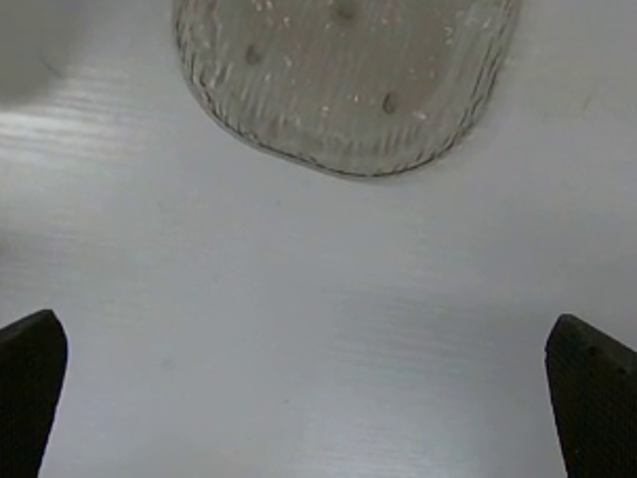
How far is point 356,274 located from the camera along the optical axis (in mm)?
384

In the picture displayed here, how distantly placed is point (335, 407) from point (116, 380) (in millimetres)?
101

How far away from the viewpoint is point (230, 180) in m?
0.38

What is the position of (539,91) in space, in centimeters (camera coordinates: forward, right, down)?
(38.3, 10.4, -6.9)

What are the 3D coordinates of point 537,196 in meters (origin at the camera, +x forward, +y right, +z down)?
(0.388, 0.103, -0.020)

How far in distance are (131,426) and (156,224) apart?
0.307ft

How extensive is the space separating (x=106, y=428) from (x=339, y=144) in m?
0.17

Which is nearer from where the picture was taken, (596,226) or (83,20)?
(83,20)

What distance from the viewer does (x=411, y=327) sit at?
38.8 cm

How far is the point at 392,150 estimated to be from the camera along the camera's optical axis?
1.246 ft

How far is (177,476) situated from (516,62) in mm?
249

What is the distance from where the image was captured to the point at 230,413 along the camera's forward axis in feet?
1.26

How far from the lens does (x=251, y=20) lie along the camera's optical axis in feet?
1.21

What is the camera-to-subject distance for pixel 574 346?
0.426 ft

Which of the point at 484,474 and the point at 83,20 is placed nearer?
the point at 83,20

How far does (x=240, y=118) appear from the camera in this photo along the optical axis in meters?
0.37

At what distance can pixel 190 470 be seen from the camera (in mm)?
386

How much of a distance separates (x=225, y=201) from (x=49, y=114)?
86mm

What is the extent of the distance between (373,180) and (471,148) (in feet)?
0.16

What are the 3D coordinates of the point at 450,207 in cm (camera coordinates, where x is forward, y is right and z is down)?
(38.5, 6.2, -1.5)

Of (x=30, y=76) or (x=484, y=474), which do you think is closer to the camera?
(x=30, y=76)
